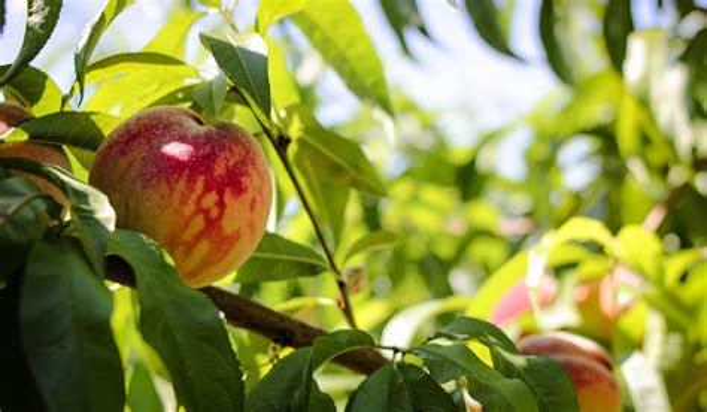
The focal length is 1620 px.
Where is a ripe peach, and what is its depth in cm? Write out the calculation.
Pixel: (187, 188)
Endpoints: (117, 127), (255, 245)
Size in the image = √((255 − 117)² + (245 − 127)²) = 182 px
Actual size ≈ 6.9 cm
Depth = focal length × actual size / size in the image = 1620 × 6.9 / 182 = 61.4 cm
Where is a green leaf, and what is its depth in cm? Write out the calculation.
Pixel: (136, 81)
Endpoints: (84, 106), (194, 69)
Size in the image = √((194 − 84)² + (106 − 69)²) = 116 px
Actual size ≈ 4.8 cm
Depth = focal length × actual size / size in the image = 1620 × 4.8 / 116 = 67.0 cm
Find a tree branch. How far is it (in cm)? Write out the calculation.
Pixel: (261, 320)
Endpoints: (106, 263), (384, 364)
Size in the image = √((384 − 106)² + (364 − 263)²) = 296 px
Actual size ≈ 12.2 cm
Depth = focal length × actual size / size in the image = 1620 × 12.2 / 296 = 66.8 cm
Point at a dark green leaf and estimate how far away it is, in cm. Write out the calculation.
Pixel: (281, 261)
Endpoints: (239, 269), (322, 258)
Size in the image = √((322 − 239)² + (269 − 258)²) = 84 px
Actual size ≈ 3.7 cm
Depth = focal length × actual size / size in the image = 1620 × 3.7 / 84 = 71.4 cm
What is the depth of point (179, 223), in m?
0.607
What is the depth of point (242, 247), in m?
0.628
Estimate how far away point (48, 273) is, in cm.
51.0
